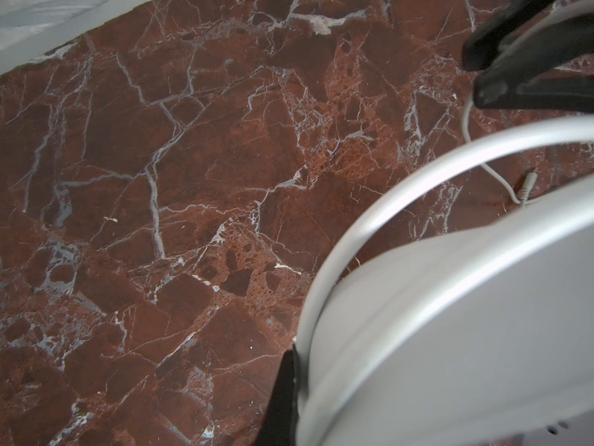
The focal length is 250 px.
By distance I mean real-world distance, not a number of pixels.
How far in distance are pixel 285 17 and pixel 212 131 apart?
0.459 ft

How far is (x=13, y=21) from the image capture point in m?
0.24

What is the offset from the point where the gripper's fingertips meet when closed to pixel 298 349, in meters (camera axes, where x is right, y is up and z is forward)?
(-0.001, 0.008, -0.005)

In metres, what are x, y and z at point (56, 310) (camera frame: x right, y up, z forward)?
(-0.213, -0.072, 0.226)

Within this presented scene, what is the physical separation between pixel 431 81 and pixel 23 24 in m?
0.42

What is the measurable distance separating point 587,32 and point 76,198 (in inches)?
13.30

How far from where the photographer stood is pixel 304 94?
0.861 feet

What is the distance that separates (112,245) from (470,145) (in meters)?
0.28

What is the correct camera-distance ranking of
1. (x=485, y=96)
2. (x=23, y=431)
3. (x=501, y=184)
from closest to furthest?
(x=485, y=96) → (x=23, y=431) → (x=501, y=184)

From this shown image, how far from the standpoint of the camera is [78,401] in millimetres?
223

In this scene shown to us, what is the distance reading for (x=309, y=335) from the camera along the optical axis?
0.09 metres

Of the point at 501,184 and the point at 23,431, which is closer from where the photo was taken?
the point at 23,431

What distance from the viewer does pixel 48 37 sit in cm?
25.3

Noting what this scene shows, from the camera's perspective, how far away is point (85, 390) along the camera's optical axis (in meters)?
0.22

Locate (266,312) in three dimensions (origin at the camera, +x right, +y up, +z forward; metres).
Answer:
(-0.030, -0.080, 0.243)

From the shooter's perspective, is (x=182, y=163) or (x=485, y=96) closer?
(x=485, y=96)

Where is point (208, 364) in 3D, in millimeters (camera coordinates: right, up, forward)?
(-82, -123, 235)

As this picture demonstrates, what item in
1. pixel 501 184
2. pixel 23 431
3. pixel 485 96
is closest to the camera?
pixel 485 96

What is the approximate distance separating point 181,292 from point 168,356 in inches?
2.17

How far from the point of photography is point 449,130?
0.28m

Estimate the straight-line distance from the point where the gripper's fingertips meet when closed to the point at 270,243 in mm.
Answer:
160

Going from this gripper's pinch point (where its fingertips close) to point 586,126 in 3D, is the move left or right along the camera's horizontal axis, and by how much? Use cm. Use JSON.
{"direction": "right", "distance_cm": 7.5}

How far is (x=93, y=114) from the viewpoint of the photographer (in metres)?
0.24

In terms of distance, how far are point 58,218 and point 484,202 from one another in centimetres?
42.8

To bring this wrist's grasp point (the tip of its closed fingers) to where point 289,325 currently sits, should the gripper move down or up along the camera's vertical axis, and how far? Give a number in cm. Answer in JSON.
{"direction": "down", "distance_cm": 4.2}

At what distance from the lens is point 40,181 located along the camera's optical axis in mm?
232
